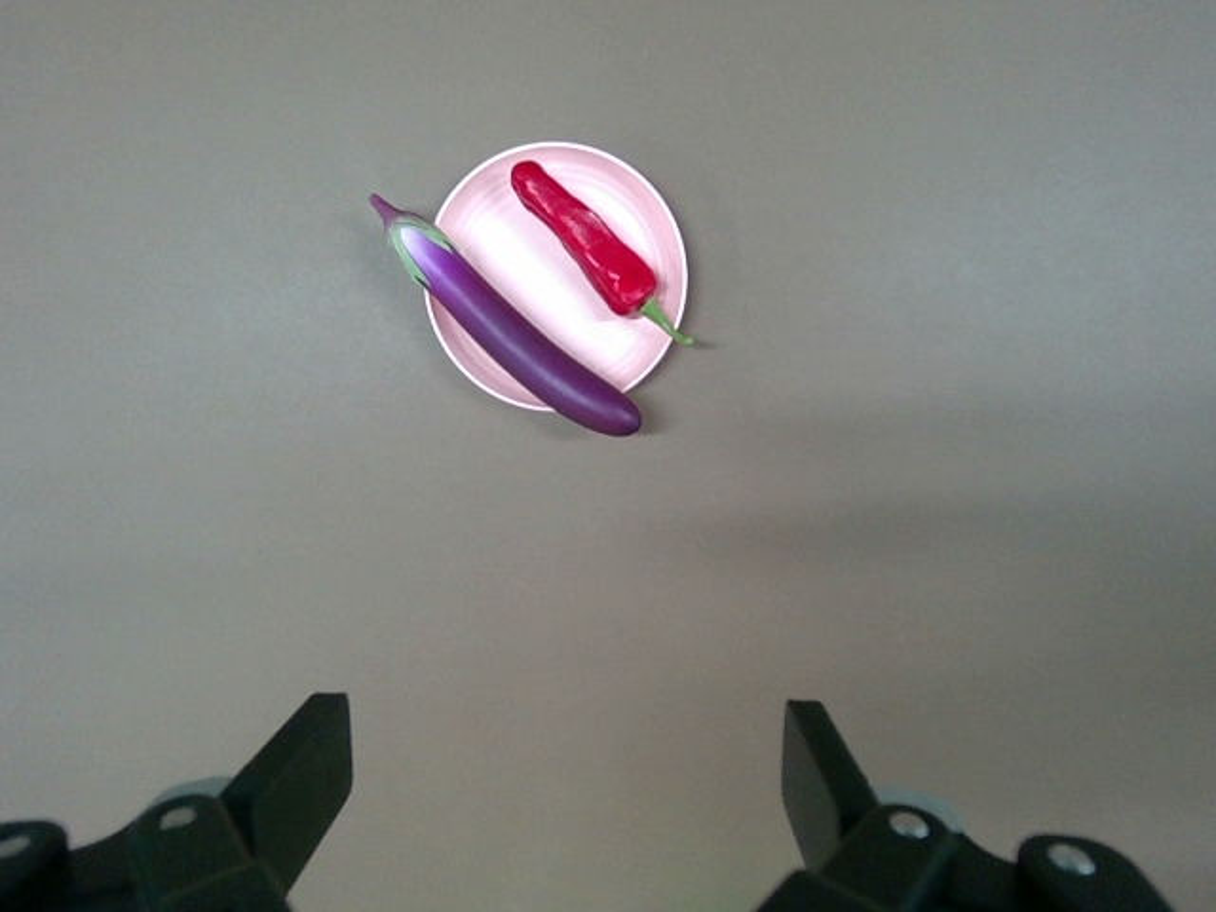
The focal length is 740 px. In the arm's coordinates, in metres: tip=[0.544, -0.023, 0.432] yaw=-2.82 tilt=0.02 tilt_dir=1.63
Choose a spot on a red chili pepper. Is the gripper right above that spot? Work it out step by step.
Red chili pepper: pixel (627, 284)
Spot straight below the gripper: (605, 481)
Error right in the picture: about 0.020 m
Error up in the picture: about 0.151 m
Picture right, in the arm's axes = (cos(yaw), sin(yaw)) = (cos(-2.82), sin(-2.82)) = (-0.949, -0.316)
Picture up, in the arm's axes = (-sin(yaw), cos(yaw)) = (0.316, -0.949)
Move = error right * picture right + error up * picture up = 0.020 * (-0.949, -0.316) + 0.151 * (0.316, -0.949) = (0.029, -0.150) m
Goal = tip + move = (0.544, -0.023) + (0.029, -0.150) = (0.573, -0.173) m
Distance to move = sqrt(0.029^2 + (-0.150)^2) = 0.153 m
Lined up (within 0.02 m)? 0.153 >= 0.02, so no
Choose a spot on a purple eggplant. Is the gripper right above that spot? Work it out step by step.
Purple eggplant: pixel (525, 352)
Spot straight below the gripper: (605, 481)
Error right in the picture: about -0.054 m
Error up in the picture: about 0.102 m
Picture right, in the arm's axes = (cos(yaw), sin(yaw)) = (cos(-2.82), sin(-2.82)) = (-0.949, -0.316)
Picture up, in the arm's axes = (-sin(yaw), cos(yaw)) = (0.316, -0.949)
Move = error right * picture right + error up * picture up = -0.054 * (-0.949, -0.316) + 0.102 * (0.316, -0.949) = (0.083, -0.080) m
Goal = tip + move = (0.544, -0.023) + (0.083, -0.080) = (0.627, -0.103) m
Distance to move = sqrt(0.083^2 + (-0.080)^2) = 0.115 m
Lined up (within 0.02 m)? 0.115 >= 0.02, so no
